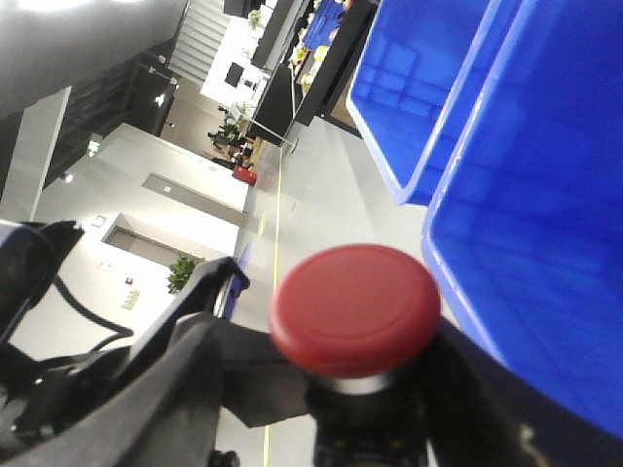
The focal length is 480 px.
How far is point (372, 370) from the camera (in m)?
0.093
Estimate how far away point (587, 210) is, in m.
0.333
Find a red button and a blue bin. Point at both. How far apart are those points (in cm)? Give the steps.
Red button: pixel (355, 310), depth ≈ 9.9 cm
Blue bin: pixel (524, 226), depth ≈ 33.5 cm
Gap in the image plane ≈ 14.1 cm
Depth gap = 33.5 - 9.9 = 23.6 cm
Distance = sqrt(gap in the image plane^2 + depth gap^2) = sqrt(14.1^2 + 23.6^2) = 27.5 cm
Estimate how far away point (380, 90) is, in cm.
76.7
